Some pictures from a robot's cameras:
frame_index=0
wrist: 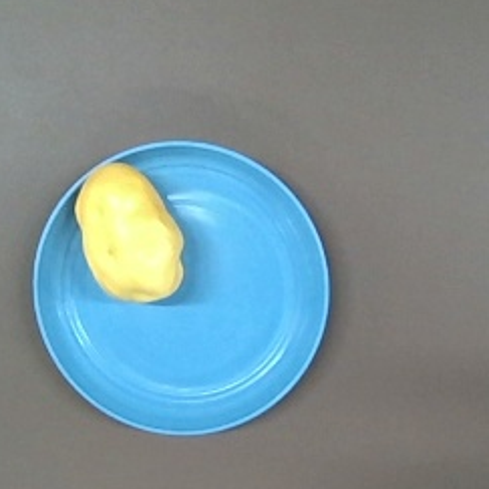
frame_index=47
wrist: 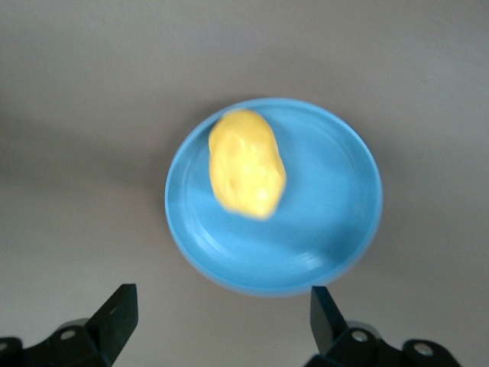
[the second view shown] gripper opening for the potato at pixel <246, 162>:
5.8 centimetres
